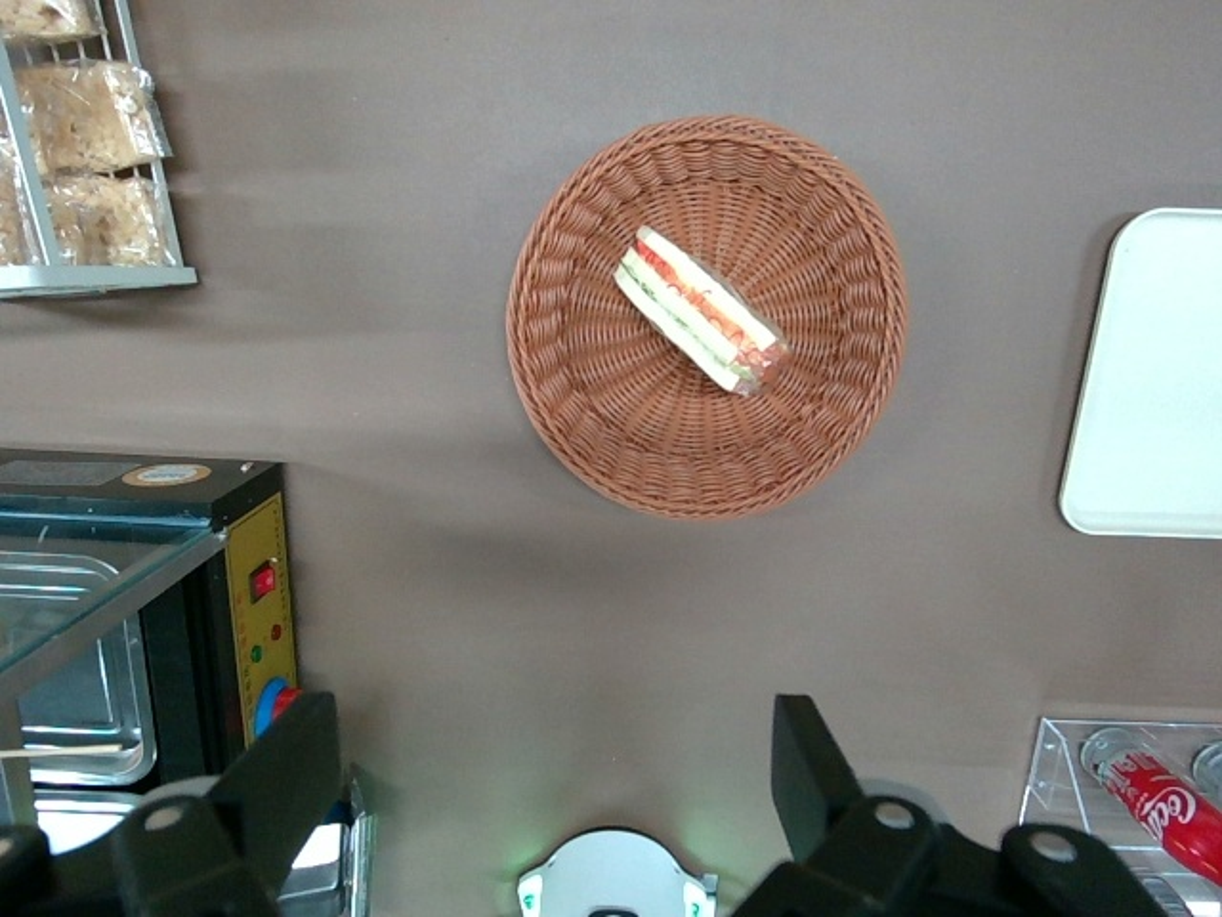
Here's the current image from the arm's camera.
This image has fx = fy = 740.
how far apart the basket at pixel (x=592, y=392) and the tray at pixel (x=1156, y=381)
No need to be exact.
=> 46 centimetres
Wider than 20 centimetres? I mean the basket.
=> Yes
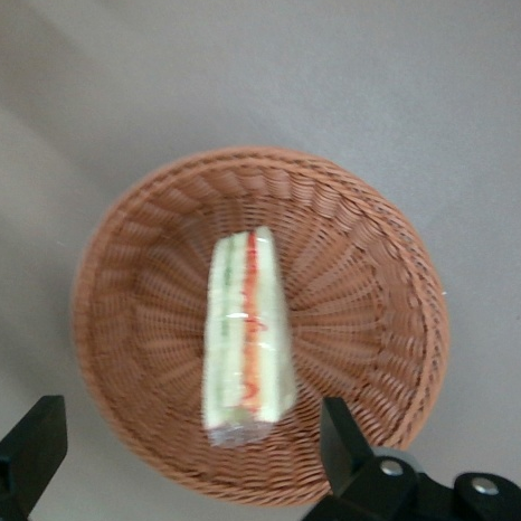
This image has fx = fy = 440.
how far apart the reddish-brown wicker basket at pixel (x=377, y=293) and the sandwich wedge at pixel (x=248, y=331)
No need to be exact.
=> 13 centimetres
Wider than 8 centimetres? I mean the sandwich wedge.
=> No
